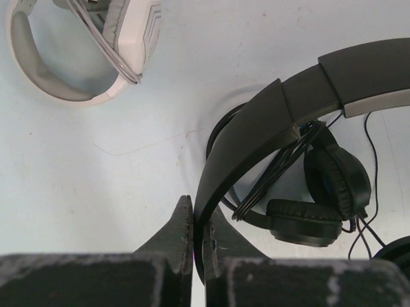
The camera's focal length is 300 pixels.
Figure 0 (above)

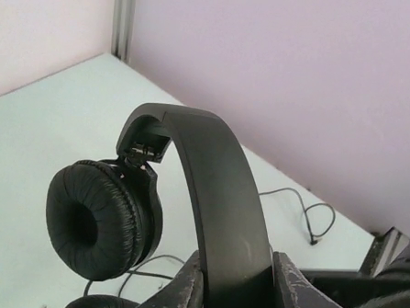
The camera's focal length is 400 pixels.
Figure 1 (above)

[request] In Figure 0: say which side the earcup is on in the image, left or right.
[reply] Right
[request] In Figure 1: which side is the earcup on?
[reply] Left
